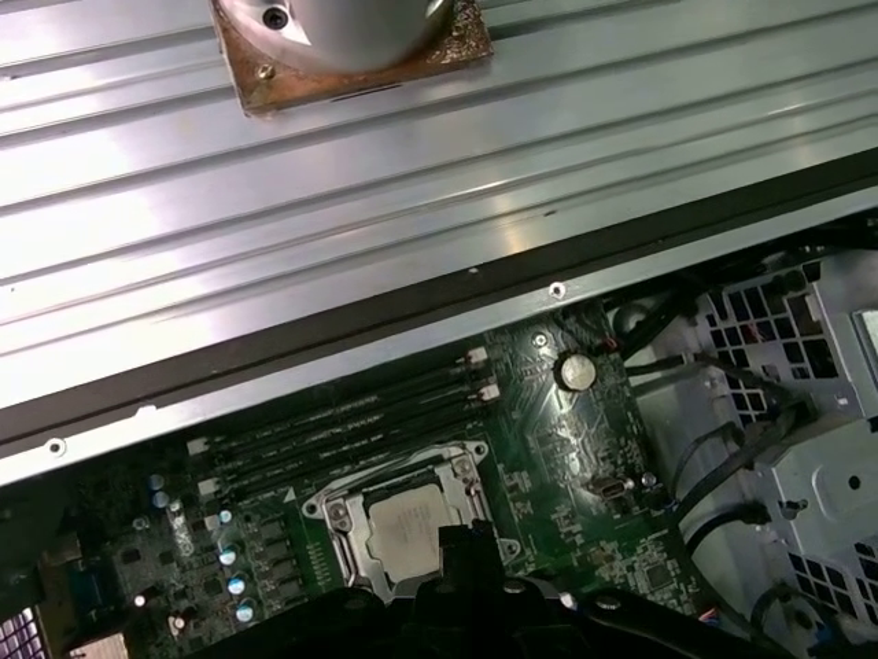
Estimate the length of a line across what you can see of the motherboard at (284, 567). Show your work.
Actual size ≈ 30.0 cm
Edge pixels: (84, 629), (647, 455)
Size in pixels = sqrt((647 - 84)^2 + (629 - 455)^2) = 589 px
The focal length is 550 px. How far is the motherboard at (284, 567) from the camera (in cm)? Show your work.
Distance from the camera = focal length * actual size / size in pixels = 550 * 30.0 / 589 = 28.0 cm
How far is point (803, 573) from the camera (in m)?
0.32
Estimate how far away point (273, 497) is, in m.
0.28
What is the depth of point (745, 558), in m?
0.33
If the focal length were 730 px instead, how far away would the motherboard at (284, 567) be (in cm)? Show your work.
Distance from the camera = focal length * actual size / size in pixels = 730 * 30.0 / 589 = 37.2 cm
